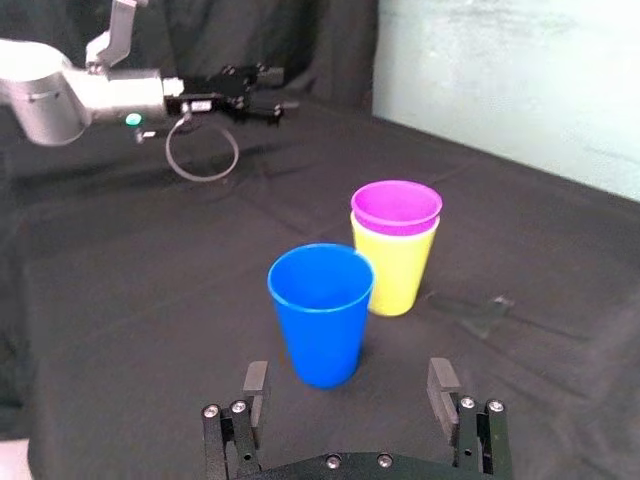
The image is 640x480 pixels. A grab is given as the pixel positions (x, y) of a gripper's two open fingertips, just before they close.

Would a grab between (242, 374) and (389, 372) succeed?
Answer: No

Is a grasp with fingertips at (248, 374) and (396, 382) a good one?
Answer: No

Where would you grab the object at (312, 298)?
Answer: [[256, 313], [389, 307]]

